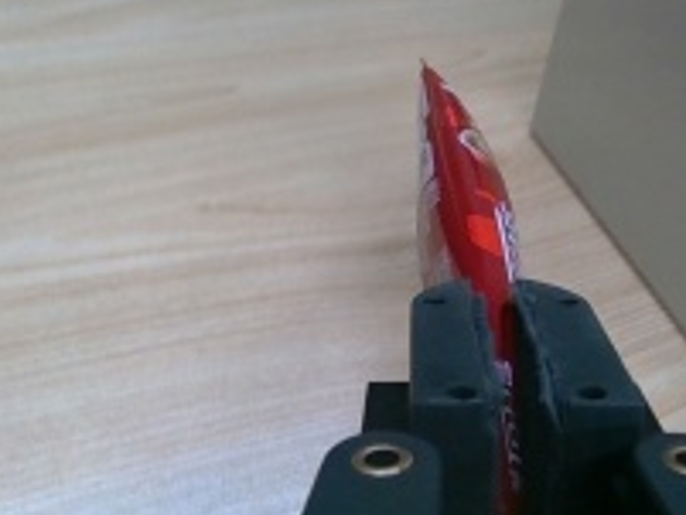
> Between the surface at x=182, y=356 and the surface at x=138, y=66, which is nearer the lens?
surface at x=182, y=356
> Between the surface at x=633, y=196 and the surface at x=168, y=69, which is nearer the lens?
surface at x=633, y=196
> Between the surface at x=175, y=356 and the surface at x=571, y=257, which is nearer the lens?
surface at x=175, y=356
